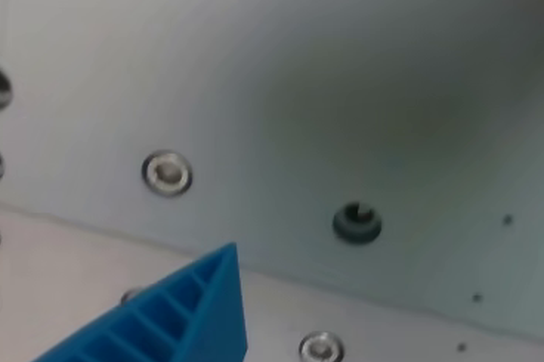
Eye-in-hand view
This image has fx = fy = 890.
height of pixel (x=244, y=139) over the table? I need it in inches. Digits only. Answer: 0.0
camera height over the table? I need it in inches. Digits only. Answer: 11.6
